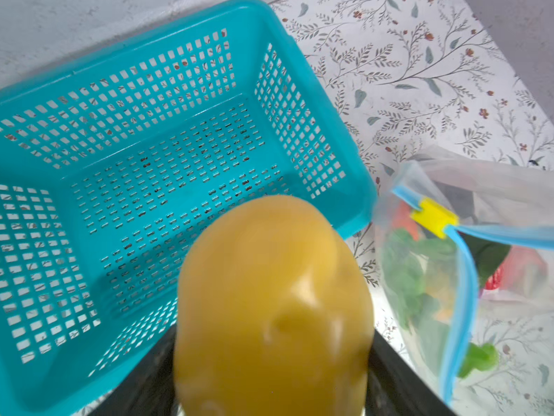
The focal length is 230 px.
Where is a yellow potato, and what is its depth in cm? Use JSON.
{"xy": [275, 304], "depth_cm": 6.3}
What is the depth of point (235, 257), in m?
0.065
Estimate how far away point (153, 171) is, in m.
0.319
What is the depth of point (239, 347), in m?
0.061
